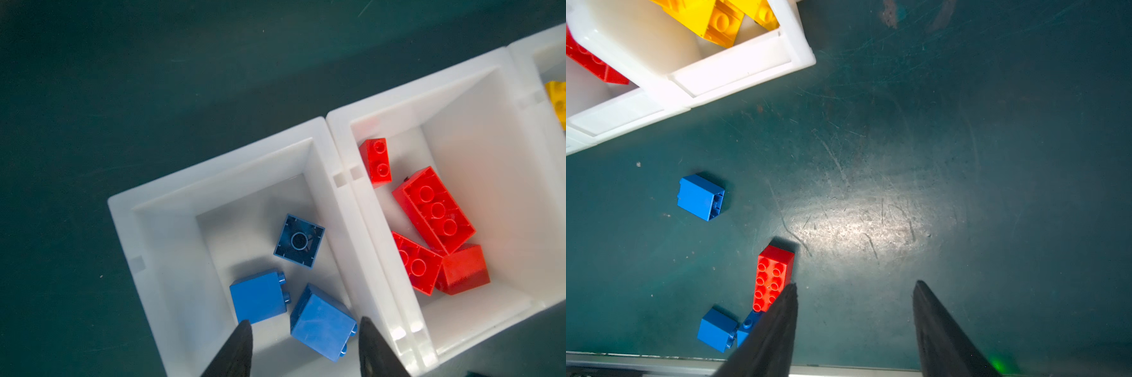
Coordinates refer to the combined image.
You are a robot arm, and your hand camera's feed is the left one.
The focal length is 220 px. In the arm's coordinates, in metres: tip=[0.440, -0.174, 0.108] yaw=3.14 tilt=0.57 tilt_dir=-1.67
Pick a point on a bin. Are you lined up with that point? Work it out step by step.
Bin: at (160, 245)
Where the gripper would land: (296, 269)
Gap right in the image: about -0.078 m
Gap up in the image: about 0.028 m
Image right, in the arm's axes = (cos(yaw), sin(yaw)) = (cos(3.14), sin(3.14)) = (-1.000, 0.002)
Image up, in the arm's axes = (-sin(yaw), cos(yaw)) = (-0.002, -1.000)
Move = gap right * image right + gap up * image up = -0.078 * (-1.000, 0.002) + 0.028 * (-0.002, -1.000) = (0.078, -0.028) m
New position = tip + move = (0.440, -0.174) + (0.078, -0.028) = (0.518, -0.202) m
Length of the move = sqrt(0.078^2 + (-0.028)^2) = 0.083 m
Lined up (within 0.02 m)? 0.083 >= 0.02, so no
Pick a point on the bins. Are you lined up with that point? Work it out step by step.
Bins: at (336, 148)
Where the gripper would land: (296, 269)
Gap right in the image: about 0.021 m
Gap up in the image: about 0.078 m
Image right, in the arm's axes = (cos(yaw), sin(yaw)) = (cos(3.14), sin(3.14)) = (-1.000, 0.002)
Image up, in the arm's axes = (-sin(yaw), cos(yaw)) = (-0.002, -1.000)
Move = gap right * image right + gap up * image up = 0.021 * (-1.000, 0.002) + 0.078 * (-0.002, -1.000) = (-0.021, -0.078) m
New position = tip + move = (0.440, -0.174) + (-0.021, -0.078) = (0.419, -0.252) m
Length of the move = sqrt((-0.021)^2 + (-0.078)^2) = 0.081 m
Lined up (within 0.02 m)? 0.081 >= 0.02, so no
